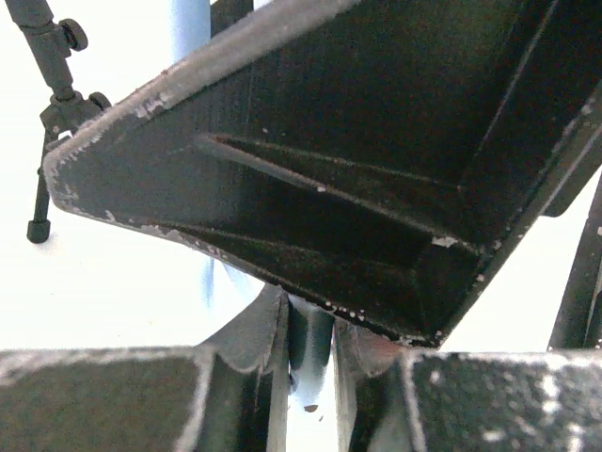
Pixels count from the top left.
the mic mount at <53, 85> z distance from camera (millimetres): 307
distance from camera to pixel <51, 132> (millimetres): 323
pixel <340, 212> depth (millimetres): 72
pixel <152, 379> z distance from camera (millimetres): 33
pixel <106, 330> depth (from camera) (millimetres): 313
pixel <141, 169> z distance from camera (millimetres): 69
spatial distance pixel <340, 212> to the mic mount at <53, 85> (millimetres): 320
